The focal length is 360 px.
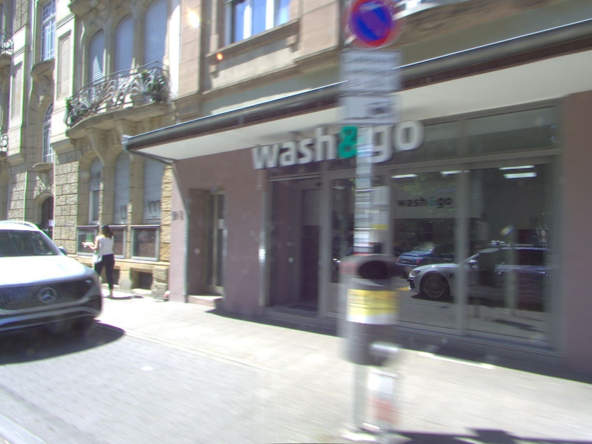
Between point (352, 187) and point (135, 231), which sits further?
point (135, 231)

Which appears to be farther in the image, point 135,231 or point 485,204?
point 485,204

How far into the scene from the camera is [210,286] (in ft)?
26.3

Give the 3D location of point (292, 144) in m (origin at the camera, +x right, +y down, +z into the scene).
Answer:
(-0.05, -1.15, 5.62)

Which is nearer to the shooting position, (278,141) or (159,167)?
(278,141)

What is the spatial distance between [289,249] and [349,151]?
280 cm

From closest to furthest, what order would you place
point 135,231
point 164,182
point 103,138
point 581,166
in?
1. point 581,166
2. point 164,182
3. point 135,231
4. point 103,138

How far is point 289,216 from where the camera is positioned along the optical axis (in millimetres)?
7213

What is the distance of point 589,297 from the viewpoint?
12.4 ft

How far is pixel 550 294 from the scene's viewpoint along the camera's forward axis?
158 inches

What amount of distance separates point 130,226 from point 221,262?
11.6 ft

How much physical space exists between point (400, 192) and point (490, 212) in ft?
8.94

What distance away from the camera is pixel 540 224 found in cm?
407

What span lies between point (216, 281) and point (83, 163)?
22.9ft

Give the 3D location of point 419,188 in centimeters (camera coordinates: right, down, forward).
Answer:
(340, -88, 992)

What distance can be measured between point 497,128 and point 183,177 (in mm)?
6045

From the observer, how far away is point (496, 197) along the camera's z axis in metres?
10.3

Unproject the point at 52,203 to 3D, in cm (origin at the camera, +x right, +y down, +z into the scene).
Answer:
(-788, -56, 1205)

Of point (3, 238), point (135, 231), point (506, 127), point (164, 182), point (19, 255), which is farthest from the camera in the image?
point (135, 231)

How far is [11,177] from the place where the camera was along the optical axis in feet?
46.8

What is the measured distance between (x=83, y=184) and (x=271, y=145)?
8184 mm

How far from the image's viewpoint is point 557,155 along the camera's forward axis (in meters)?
4.02

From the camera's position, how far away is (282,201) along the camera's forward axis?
7.30 meters
